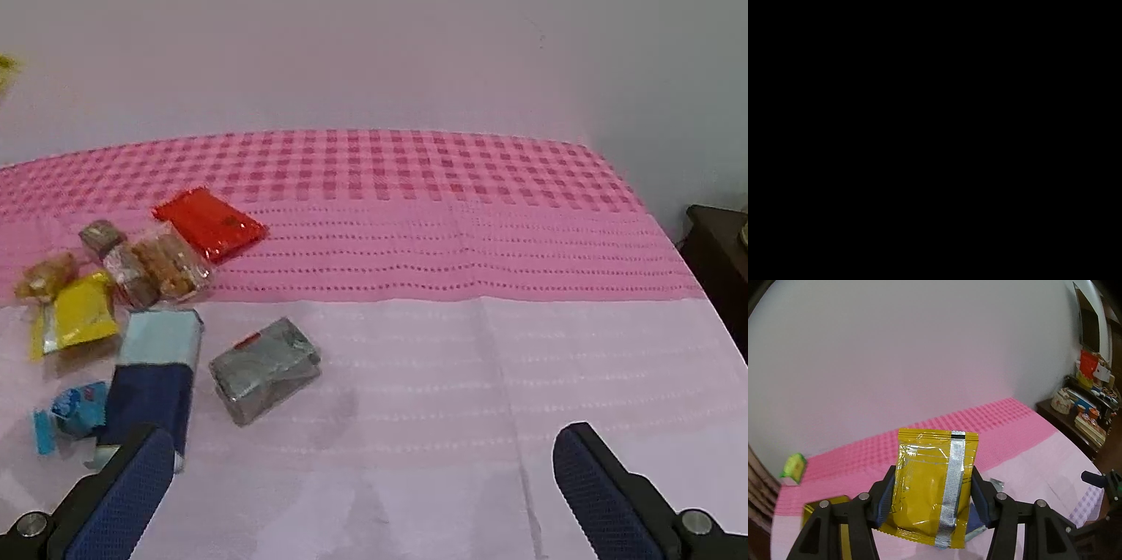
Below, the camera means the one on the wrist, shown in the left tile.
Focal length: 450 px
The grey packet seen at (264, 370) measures 1.7 inches across.
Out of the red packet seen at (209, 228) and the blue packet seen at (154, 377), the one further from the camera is the red packet.
